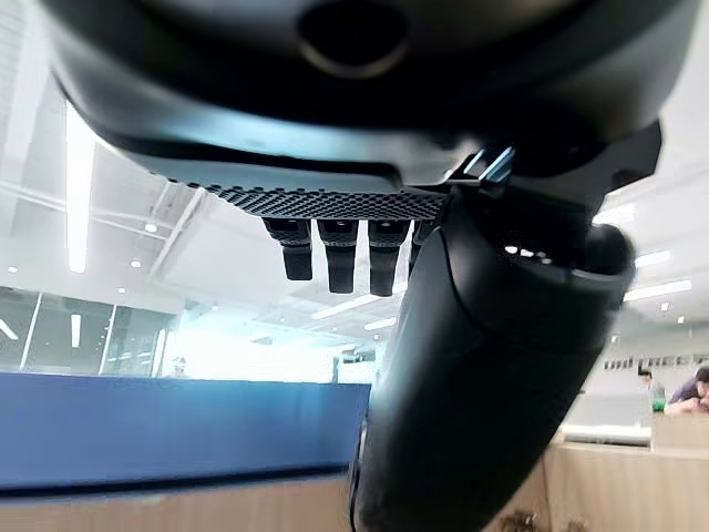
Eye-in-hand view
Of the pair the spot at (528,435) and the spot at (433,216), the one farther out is the spot at (433,216).
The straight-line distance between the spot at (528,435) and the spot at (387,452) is 3cm.
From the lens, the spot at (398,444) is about 7cm away.
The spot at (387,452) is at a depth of 8cm.
